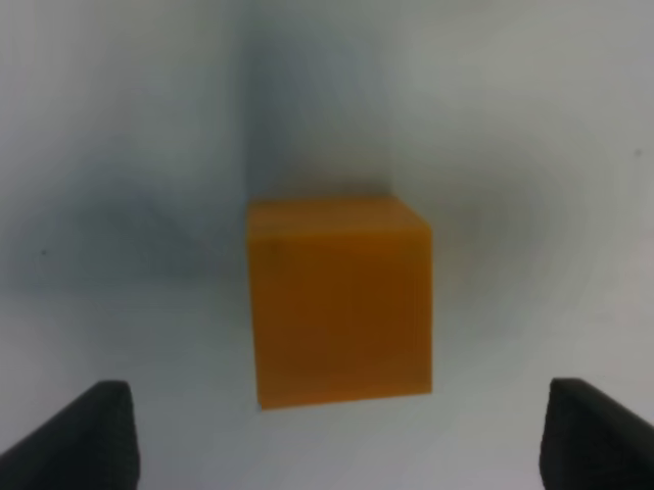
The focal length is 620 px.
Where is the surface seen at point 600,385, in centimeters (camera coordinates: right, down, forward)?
(8.5, 4.3, 19.8)

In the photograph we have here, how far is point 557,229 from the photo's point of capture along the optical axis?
182mm

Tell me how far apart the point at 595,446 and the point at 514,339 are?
0.088m

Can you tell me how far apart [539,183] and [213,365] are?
108 millimetres

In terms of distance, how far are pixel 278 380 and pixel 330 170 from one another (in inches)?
2.38

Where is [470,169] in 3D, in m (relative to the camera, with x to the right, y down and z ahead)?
(0.039, -0.022, 0.175)

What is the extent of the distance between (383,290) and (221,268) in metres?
0.056

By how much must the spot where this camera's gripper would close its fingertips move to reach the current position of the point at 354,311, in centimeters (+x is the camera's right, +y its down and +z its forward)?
(0.1, -1.6, 1.6)

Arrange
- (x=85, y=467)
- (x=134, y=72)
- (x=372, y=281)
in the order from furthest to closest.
(x=134, y=72) → (x=372, y=281) → (x=85, y=467)

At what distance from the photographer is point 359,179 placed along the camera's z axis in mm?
172

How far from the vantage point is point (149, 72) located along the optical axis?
0.524ft

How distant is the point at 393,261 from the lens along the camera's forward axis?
0.453 ft

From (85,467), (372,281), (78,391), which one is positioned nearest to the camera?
(85,467)

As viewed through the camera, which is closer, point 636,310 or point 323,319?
point 323,319

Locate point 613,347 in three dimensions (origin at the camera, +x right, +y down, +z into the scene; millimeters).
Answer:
(87, 31, 194)

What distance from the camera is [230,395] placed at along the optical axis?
18.6 cm

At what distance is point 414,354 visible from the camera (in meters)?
0.143

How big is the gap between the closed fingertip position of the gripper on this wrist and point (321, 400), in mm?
21

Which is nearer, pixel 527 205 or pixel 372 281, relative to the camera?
pixel 372 281

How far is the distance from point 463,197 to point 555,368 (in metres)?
0.063

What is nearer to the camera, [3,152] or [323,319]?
[323,319]

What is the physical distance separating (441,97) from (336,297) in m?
0.067

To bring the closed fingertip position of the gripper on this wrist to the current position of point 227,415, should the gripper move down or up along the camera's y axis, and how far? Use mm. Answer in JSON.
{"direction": "down", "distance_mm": 20}

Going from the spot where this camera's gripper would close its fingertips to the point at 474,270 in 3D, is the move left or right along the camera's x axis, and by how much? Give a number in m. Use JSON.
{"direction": "right", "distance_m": 0.038}

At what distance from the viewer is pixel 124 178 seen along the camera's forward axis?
0.544 ft

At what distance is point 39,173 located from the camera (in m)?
0.163

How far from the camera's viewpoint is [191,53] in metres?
0.160
